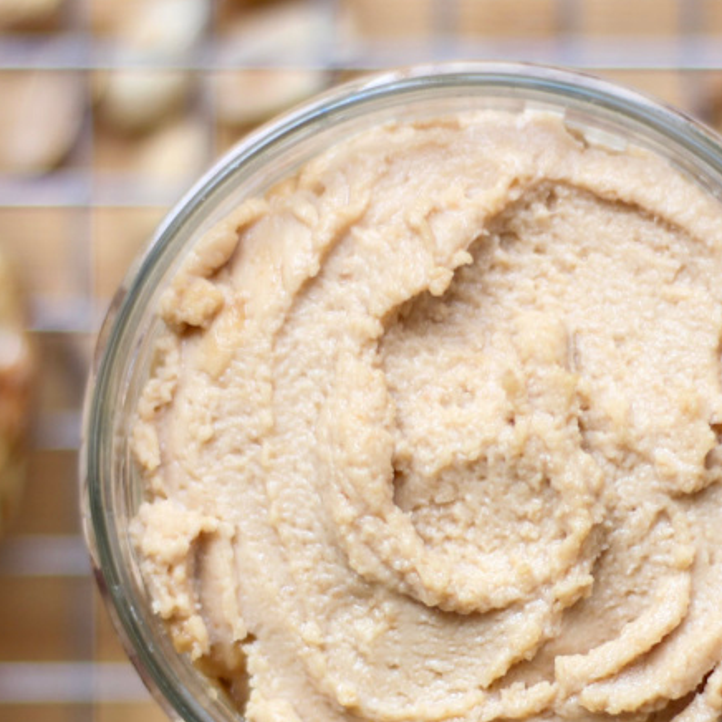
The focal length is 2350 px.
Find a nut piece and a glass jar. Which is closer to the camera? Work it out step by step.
Nut piece: pixel (272, 62), depth: about 28.9 cm
Glass jar: pixel (600, 125), depth: about 23.8 cm
Comparison: 23.8 < 28.9
Closer to the camera: glass jar
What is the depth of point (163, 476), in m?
0.232
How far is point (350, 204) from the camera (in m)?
0.229
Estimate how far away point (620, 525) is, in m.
0.228
